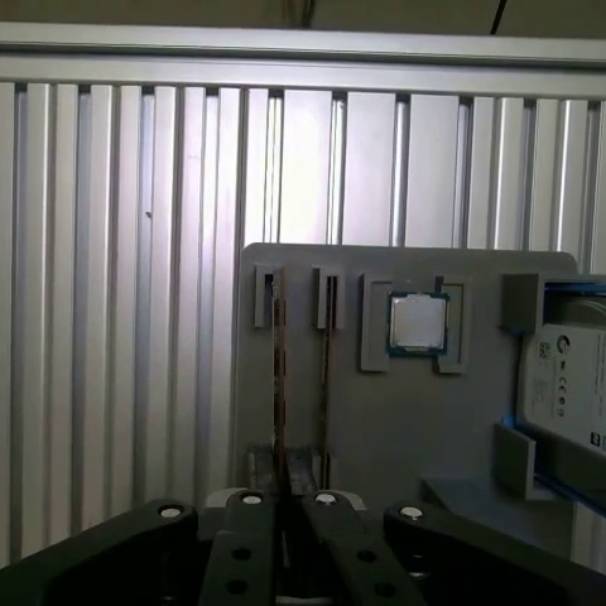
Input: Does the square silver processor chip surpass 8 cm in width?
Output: no
